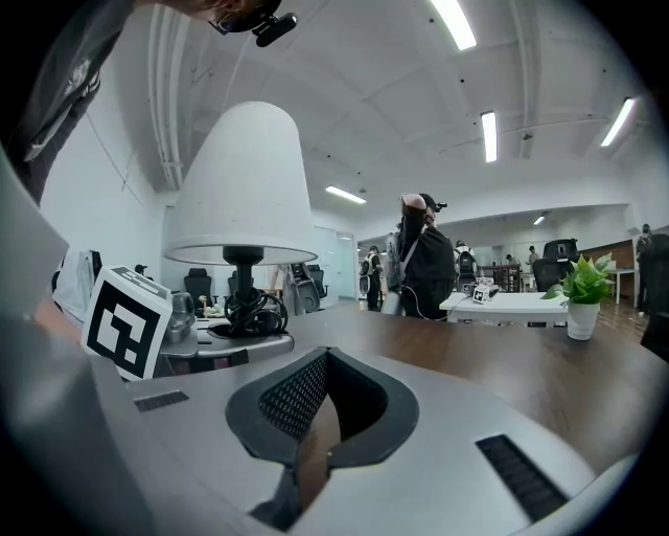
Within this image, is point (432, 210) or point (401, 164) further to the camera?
point (401, 164)

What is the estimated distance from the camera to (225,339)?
0.128 metres

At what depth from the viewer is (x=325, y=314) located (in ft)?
2.668

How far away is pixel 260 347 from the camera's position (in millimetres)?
139

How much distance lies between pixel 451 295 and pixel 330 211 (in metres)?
4.249

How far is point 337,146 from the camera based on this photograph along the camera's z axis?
291.1 centimetres

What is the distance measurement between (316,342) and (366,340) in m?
0.158

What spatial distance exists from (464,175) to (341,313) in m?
4.576

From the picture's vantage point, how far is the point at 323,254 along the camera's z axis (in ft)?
14.763

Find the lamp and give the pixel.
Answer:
[243,190]

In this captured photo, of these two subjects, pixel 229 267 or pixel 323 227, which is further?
pixel 323 227

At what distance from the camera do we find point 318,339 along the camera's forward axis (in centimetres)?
48.4

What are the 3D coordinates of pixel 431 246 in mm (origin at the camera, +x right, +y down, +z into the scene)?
(619, -133, 894)

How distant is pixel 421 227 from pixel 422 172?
398.8 cm

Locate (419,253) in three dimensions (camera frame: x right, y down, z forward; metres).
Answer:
(0.558, -0.089, 0.937)

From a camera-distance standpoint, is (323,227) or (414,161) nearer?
(414,161)

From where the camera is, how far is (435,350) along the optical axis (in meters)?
0.355

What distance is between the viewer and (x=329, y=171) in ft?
11.760
